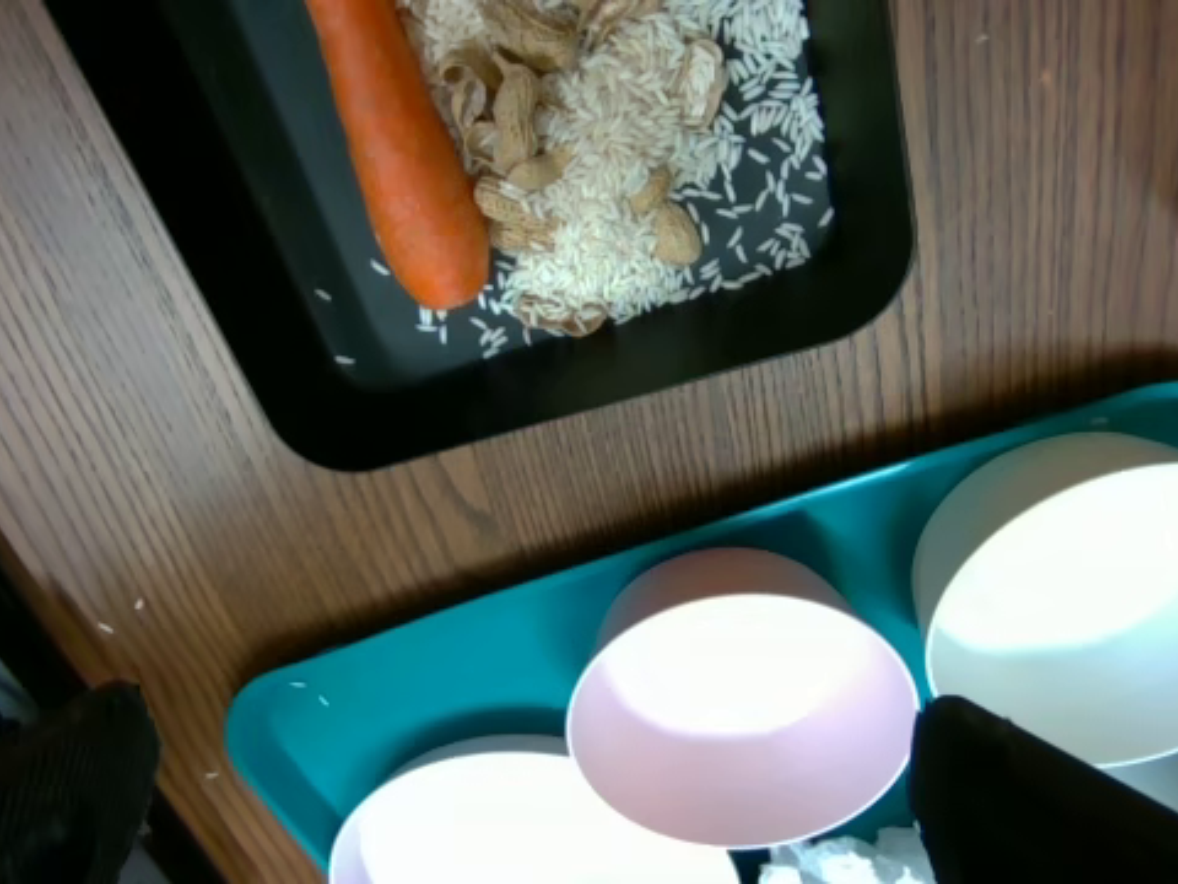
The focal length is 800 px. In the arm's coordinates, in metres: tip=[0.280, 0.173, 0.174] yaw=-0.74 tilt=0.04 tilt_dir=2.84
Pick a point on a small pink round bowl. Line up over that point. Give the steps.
Small pink round bowl: pixel (747, 701)
Where the gripper would land: (552, 298)
Offset right in the image: about 0.082 m
Offset up in the image: about -0.166 m
Image right, in the arm's axes = (cos(yaw), sin(yaw)) = (cos(-0.74), sin(-0.74)) = (0.738, -0.674)
Image up, in the arm's axes = (-sin(yaw), cos(yaw)) = (0.674, 0.738)
Move = offset right * image right + offset up * image up = 0.082 * (0.738, -0.674) + (-0.166) * (0.674, 0.738) = (-0.051, -0.178) m
Target = tip + move = (0.280, 0.173) + (-0.051, -0.178) = (0.229, -0.005) m
Distance to move = sqrt((-0.051)^2 + (-0.178)^2) = 0.185 m
Already lined up (within 0.02 m)? 0.185 >= 0.02, so no
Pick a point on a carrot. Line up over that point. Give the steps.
Carrot: pixel (430, 232)
Where the gripper would land: (552, 298)
Offset right in the image: about -0.034 m
Offset up in the image: about 0.025 m
Image right, in the arm's axes = (cos(yaw), sin(yaw)) = (cos(-0.74), sin(-0.74)) = (0.738, -0.674)
Image up, in the arm's axes = (-sin(yaw), cos(yaw)) = (0.674, 0.738)
Move = offset right * image right + offset up * image up = -0.034 * (0.738, -0.674) + 0.025 * (0.674, 0.738) = (-0.008, 0.041) m
Target = tip + move = (0.280, 0.173) + (-0.008, 0.041) = (0.272, 0.214) m
Distance to move = sqrt((-0.008)^2 + 0.041^2) = 0.042 m
Already lined up (within 0.02 m)? 0.042 >= 0.02, so no
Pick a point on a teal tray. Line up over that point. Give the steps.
Teal tray: pixel (460, 676)
Where the gripper would land: (552, 298)
Offset right in the image: about -0.036 m
Offset up in the image: about -0.164 m
Image right, in the arm's axes = (cos(yaw), sin(yaw)) = (cos(-0.74), sin(-0.74)) = (0.738, -0.674)
Image up, in the arm's axes = (-sin(yaw), cos(yaw)) = (0.674, 0.738)
Move = offset right * image right + offset up * image up = -0.036 * (0.738, -0.674) + (-0.164) * (0.674, 0.738) = (-0.137, -0.097) m
Target = tip + move = (0.280, 0.173) + (-0.137, -0.097) = (0.143, 0.076) m
Distance to move = sqrt((-0.137)^2 + (-0.097)^2) = 0.168 m
Already lined up (within 0.02 m)? 0.168 >= 0.02, so no
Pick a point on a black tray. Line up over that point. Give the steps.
Black tray: pixel (241, 160)
Where the gripper would land: (552, 298)
Offset right in the image: about -0.094 m
Offset up in the image: about 0.039 m
Image right, in the arm's axes = (cos(yaw), sin(yaw)) = (cos(-0.74), sin(-0.74)) = (0.738, -0.674)
Image up, in the arm's axes = (-sin(yaw), cos(yaw)) = (0.674, 0.738)
Move = offset right * image right + offset up * image up = -0.094 * (0.738, -0.674) + 0.039 * (0.674, 0.738) = (-0.043, 0.092) m
Target = tip + move = (0.280, 0.173) + (-0.043, 0.092) = (0.237, 0.265) m
Distance to move = sqrt((-0.043)^2 + 0.092^2) = 0.102 m
Already lined up (within 0.02 m)? 0.102 >= 0.02, so no
